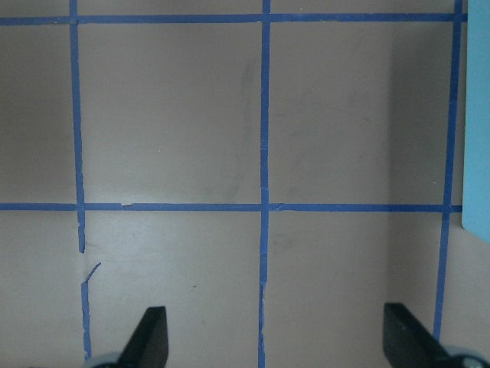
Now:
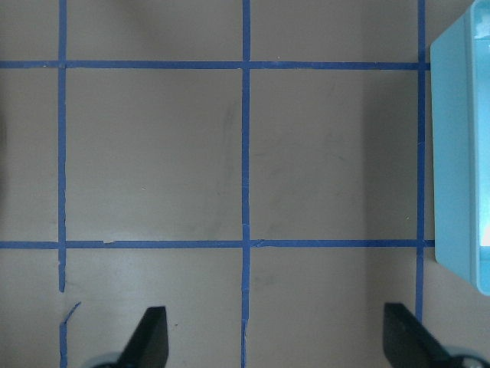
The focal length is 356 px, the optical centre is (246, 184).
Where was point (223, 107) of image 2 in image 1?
[241, 64]
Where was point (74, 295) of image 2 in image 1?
[94, 256]
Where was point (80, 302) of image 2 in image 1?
[100, 263]
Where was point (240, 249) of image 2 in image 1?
[259, 213]
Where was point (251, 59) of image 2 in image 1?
[272, 11]
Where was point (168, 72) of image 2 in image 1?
[184, 27]
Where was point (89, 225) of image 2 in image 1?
[106, 188]
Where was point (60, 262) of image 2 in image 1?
[79, 224]
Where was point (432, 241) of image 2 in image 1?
[459, 206]
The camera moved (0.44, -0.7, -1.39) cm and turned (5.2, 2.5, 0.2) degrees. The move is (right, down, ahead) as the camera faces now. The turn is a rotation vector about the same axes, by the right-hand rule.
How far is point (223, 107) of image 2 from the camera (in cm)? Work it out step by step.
Same point in image 1: (241, 64)
Lens distortion: small
Corrected for the turn = (241, 64) rotated by (-5.2, -2.5, -0.2) degrees = (225, 99)
Parallax in y = 99 − 107 = -8 px, too small to triangulate
Estimated depth ≈ 47.7 cm
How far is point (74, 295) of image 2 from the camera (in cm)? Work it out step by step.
Same point in image 1: (94, 256)
Lens distortion: small
Corrected for the turn = (94, 256) rotated by (-5.2, -2.5, -0.2) degrees = (72, 293)
Parallax in x = 72 − 74 = -2 px, too small to triangulate
Estimated depth ≈ 48.1 cm
